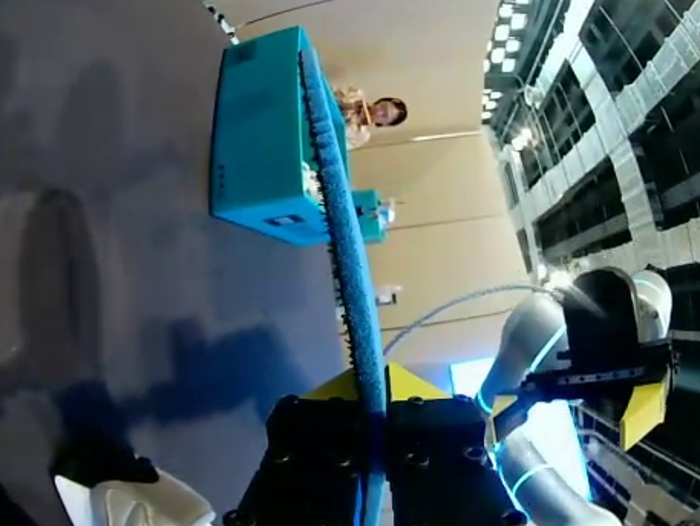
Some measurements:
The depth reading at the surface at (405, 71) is 2.13 metres.
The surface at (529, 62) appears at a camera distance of 4.56 metres.
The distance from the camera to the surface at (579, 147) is 4.29 metres.
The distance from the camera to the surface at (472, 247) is 2.33 metres.
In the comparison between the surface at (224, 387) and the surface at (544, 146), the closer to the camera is the surface at (224, 387).
